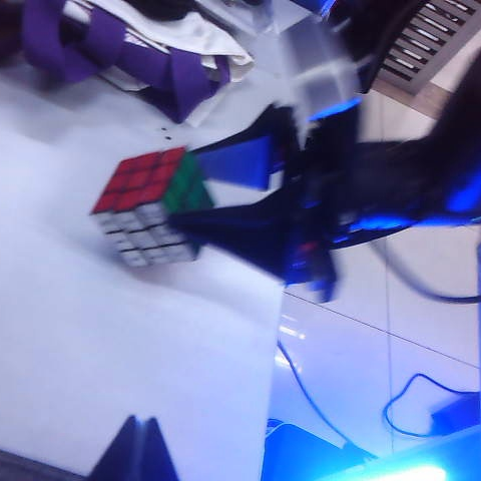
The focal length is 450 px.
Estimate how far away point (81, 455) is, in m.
0.288
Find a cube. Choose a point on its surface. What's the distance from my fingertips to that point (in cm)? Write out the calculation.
Where the fingertips would meet: at (141, 424), depth ≈ 9.5 cm
Cube: at (158, 184), depth ≈ 29.6 cm
Forward = object depth - fingertip depth = 29.6 - 9.5 = 20.1 cm
Right of the fingertips ≈ -0.8 cm
Down from the fingertips ≈ -7.5 cm
Straight-line distance = √(forward² + right² + down²) = √(20.1² + (-0.8)² + (-7.5)²) = 21.5 cm
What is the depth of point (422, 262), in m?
1.615
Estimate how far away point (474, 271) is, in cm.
168.7
